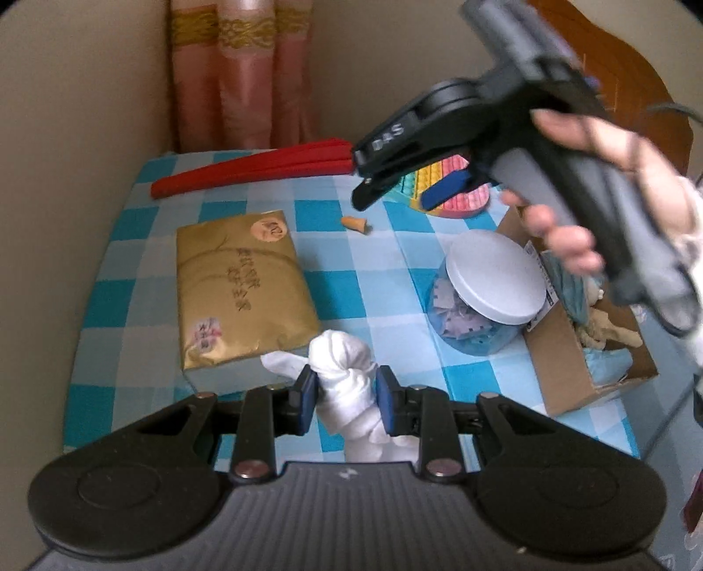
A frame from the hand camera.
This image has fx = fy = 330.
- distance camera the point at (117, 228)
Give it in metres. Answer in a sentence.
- The point at (117, 228) sits 0.301 metres from the camera.
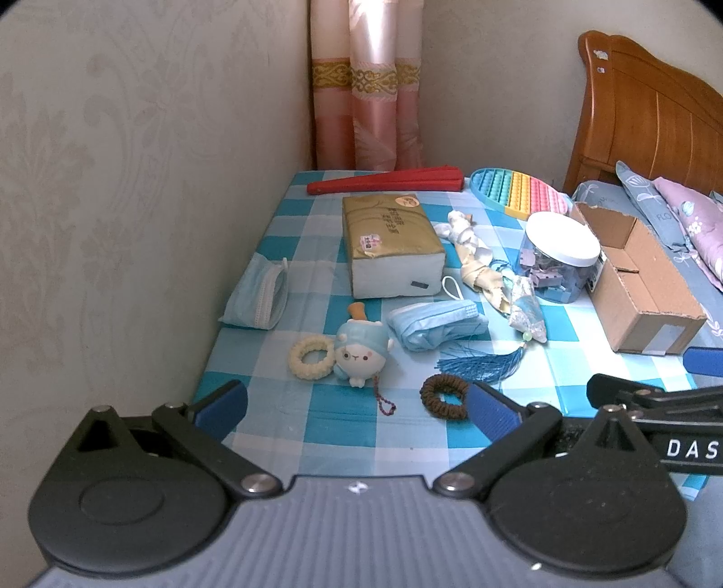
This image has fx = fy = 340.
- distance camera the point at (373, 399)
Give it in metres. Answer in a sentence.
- The point at (373, 399) sits 0.265 metres from the camera.
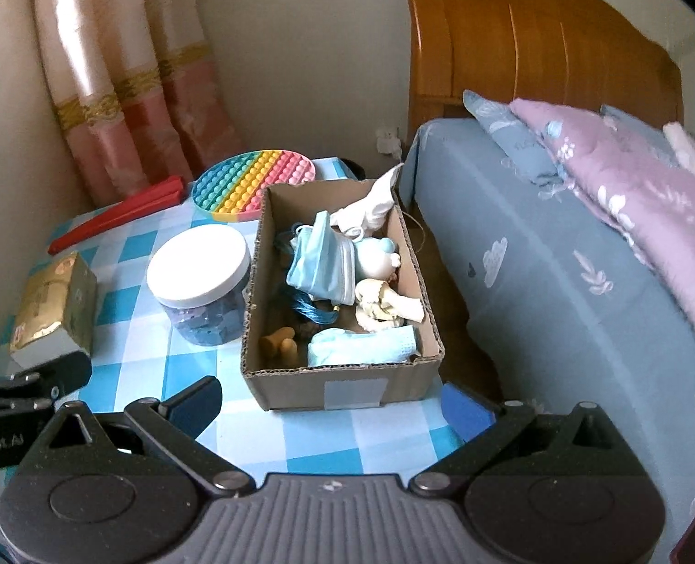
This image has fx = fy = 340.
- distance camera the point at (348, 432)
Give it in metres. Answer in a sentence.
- The point at (348, 432) sits 0.239 metres from the camera.
